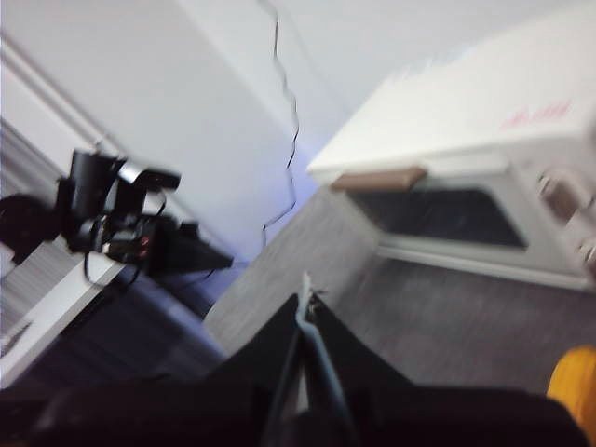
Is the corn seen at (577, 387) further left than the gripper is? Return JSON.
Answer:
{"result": false}
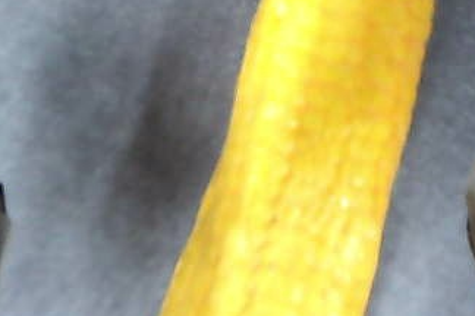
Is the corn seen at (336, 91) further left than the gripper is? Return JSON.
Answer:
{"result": false}
